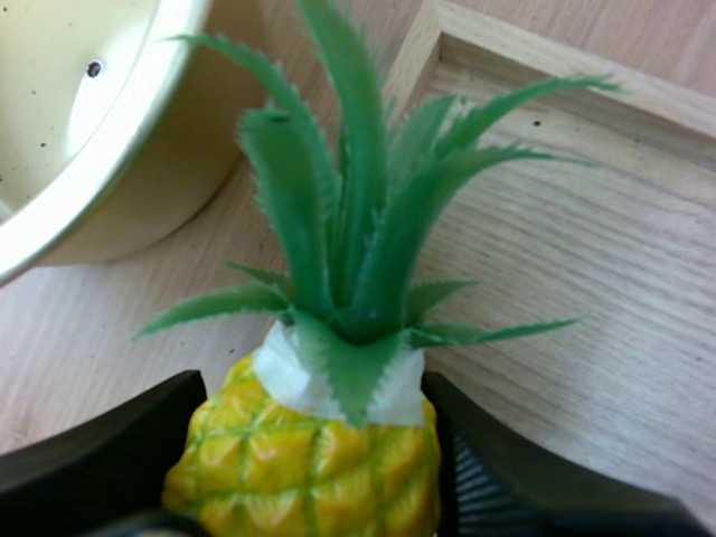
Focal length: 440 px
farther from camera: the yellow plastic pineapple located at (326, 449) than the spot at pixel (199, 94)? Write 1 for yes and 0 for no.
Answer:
0
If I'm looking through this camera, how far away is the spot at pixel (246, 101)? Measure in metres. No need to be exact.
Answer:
0.13
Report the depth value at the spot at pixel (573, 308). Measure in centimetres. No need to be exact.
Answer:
12
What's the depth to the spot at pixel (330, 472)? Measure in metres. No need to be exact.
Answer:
0.07
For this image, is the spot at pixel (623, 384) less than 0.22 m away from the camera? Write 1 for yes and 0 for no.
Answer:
1
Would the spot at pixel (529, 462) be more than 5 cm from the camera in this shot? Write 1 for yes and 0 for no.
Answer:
1
